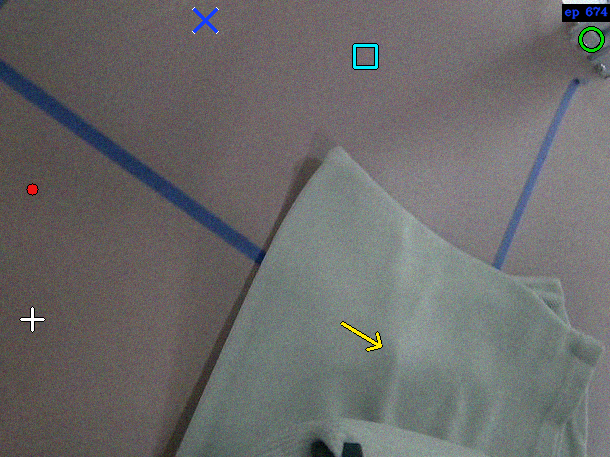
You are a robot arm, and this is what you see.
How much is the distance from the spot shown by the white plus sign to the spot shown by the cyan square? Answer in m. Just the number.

0.298

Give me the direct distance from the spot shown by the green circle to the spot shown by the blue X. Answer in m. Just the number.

0.384

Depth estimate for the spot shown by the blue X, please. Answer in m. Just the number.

0.308

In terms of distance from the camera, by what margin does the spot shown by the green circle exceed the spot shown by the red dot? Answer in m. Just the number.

0.189

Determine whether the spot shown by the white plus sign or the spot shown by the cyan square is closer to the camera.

spot shown by the white plus sign

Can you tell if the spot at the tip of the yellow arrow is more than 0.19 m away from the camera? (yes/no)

Yes

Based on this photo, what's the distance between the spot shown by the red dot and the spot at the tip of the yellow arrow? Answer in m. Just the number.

0.248

